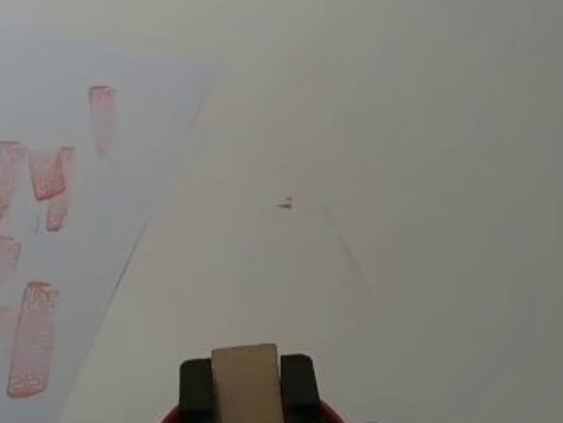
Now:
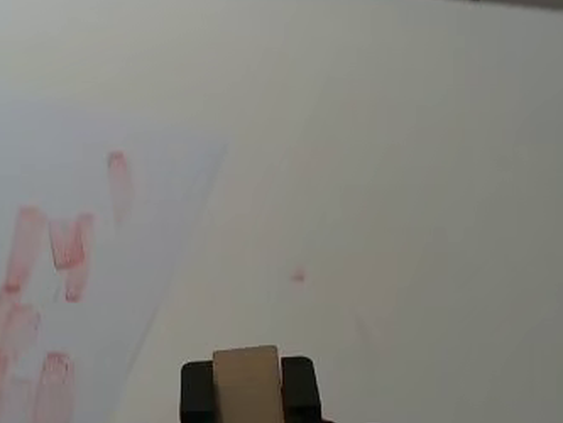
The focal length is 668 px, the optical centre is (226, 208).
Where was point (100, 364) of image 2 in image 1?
[83, 294]
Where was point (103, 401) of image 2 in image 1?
[86, 330]
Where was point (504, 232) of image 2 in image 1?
[497, 161]
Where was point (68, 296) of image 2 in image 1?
[49, 227]
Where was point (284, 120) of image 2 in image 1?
[272, 52]
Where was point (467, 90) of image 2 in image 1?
[460, 21]
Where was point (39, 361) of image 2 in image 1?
[20, 291]
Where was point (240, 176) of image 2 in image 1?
[227, 108]
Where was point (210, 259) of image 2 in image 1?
[196, 190]
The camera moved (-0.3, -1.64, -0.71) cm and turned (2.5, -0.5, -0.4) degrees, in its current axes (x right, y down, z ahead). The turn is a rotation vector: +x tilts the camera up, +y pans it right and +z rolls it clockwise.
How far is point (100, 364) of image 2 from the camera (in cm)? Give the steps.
Same point in image 1: (83, 294)
Lens distortion: small
Without the rotation = (83, 294) rotated by (-2.5, 0.5, 0.4) degrees = (87, 323)
Disparity in y = 323 − 364 = -41 px
Pixels from centre = 323 − 208 = 115 px
Depth = (focal length × move down − pixels from centre × move ahead) / disparity = (668 × (-1.64) − 115 × (-0.71)) / (-41) = (-1095.52 − (-81.65)) / (-41) = -1013.87 / (-41) = 24.7 cm
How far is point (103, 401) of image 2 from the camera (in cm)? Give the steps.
Same point in image 1: (86, 330)
Lens distortion: small
Without the rotation = (86, 330) rotated by (-2.5, 0.5, 0.4) degrees = (90, 359)
Disparity in y = 359 − 401 = -42 px
Pixels from centre = 359 − 208 = 151 px
Depth = (focal length × move down − pixels from centre × move ahead) / disparity = (668 × (-1.64) − 151 × (-0.71)) / (-42) = (-1095.52 − (-107.21)) / (-42) = -988.31 / (-42) = 23.5 cm
